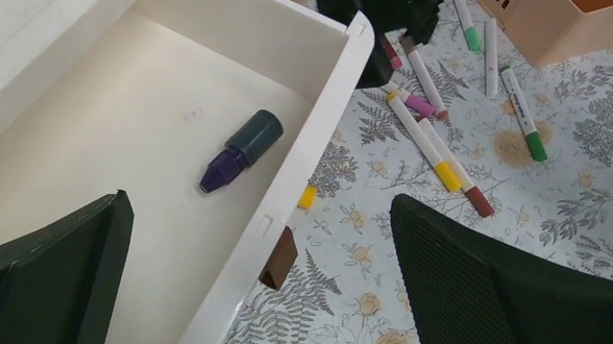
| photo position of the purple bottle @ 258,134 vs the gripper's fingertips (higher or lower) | Higher. |
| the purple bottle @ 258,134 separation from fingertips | 111 mm. |
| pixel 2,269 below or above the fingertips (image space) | Below. |
